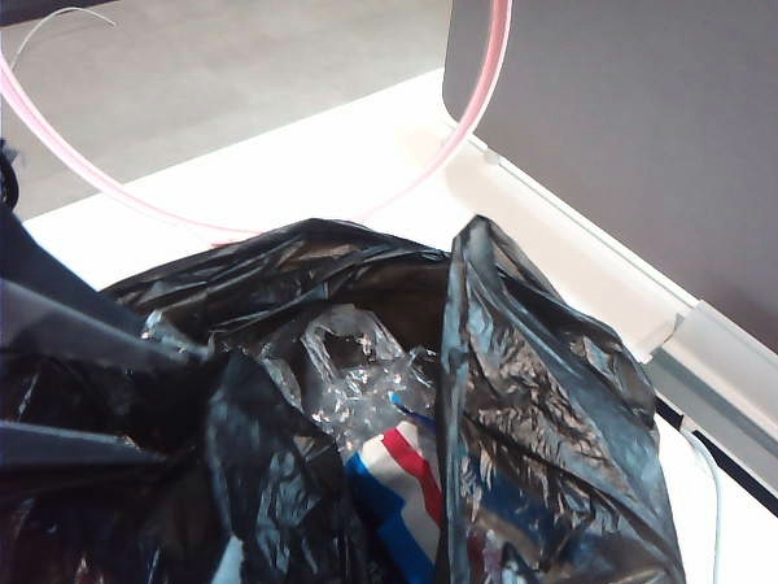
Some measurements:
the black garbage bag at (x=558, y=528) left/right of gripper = right
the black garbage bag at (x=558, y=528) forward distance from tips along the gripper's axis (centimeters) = 3.3
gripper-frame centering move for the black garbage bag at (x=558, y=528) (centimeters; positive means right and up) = [4.1, -3.8]
